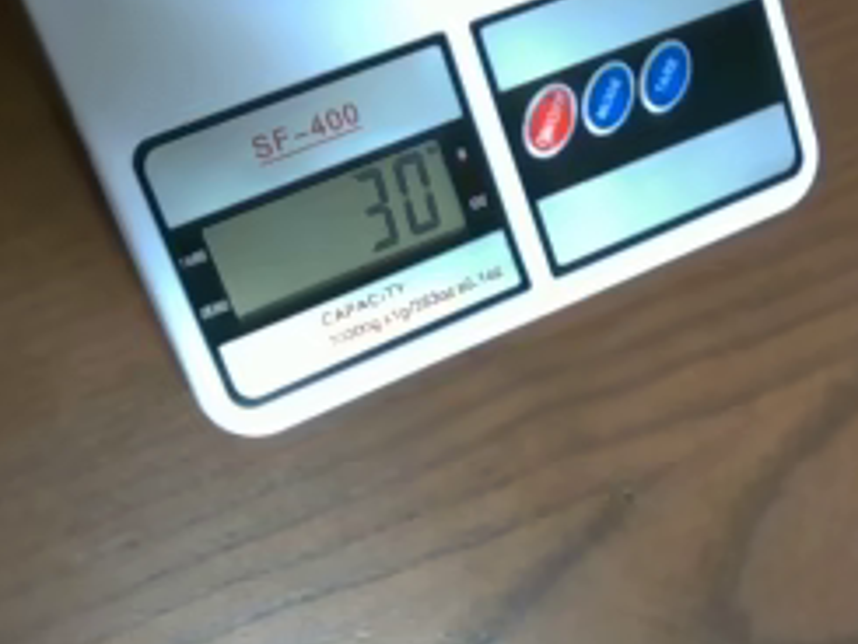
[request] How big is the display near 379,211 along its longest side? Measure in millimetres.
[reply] Around 51 millimetres
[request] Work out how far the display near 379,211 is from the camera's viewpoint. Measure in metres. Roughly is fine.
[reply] Around 0.23 metres
